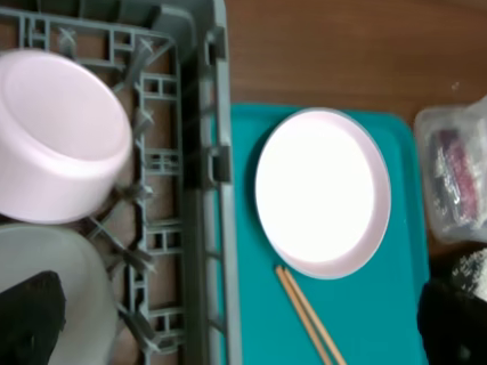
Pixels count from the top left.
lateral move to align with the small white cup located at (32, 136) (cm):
left by 11.9
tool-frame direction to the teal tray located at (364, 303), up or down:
down
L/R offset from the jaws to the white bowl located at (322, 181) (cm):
right by 9.1
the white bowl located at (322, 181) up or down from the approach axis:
down
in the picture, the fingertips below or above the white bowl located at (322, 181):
below
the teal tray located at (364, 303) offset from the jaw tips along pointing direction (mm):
250
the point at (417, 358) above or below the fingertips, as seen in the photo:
below
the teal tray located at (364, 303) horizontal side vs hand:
right
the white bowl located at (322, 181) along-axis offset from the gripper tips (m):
0.305
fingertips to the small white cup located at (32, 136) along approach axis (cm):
12.3
